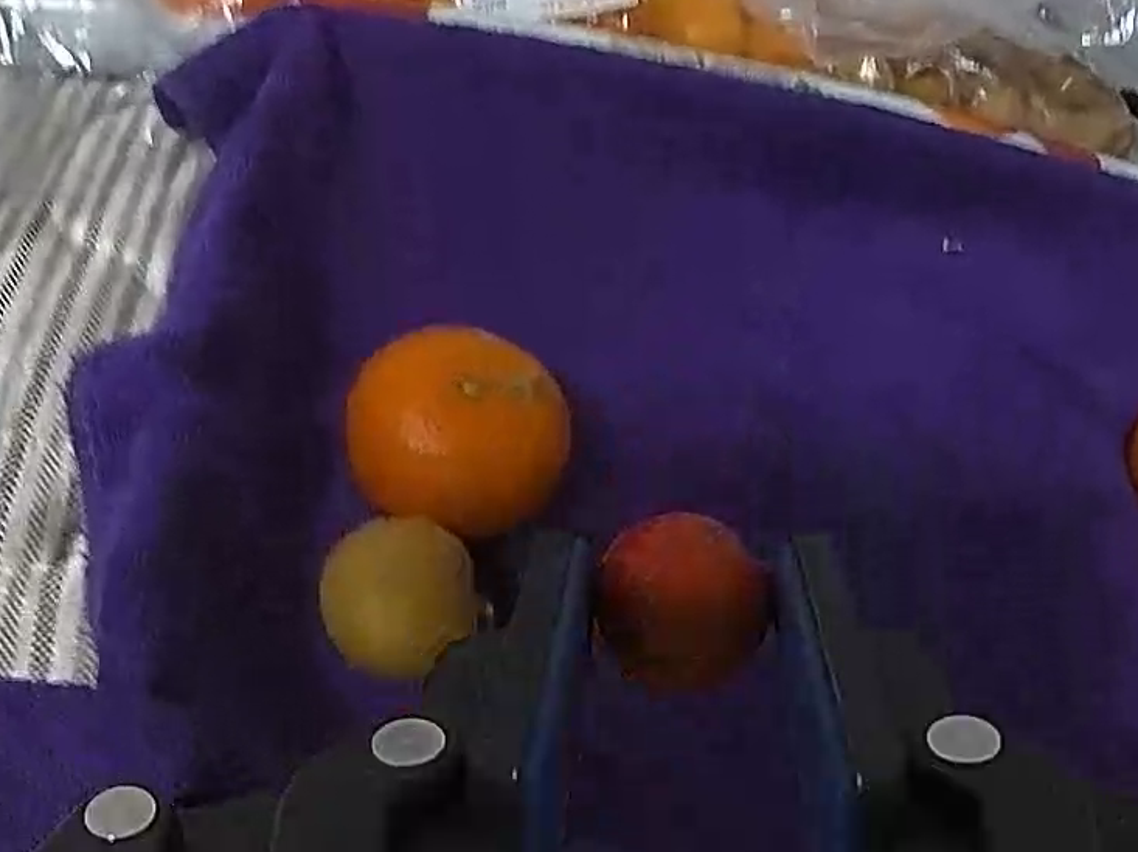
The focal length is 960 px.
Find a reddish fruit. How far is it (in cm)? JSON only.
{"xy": [682, 599], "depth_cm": 11.6}
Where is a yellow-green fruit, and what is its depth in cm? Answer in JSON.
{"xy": [398, 595], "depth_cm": 13.9}
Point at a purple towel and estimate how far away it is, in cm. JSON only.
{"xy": [775, 250], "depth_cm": 26.6}
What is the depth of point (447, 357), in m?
0.17
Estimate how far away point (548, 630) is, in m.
0.10
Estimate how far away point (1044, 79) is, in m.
0.38
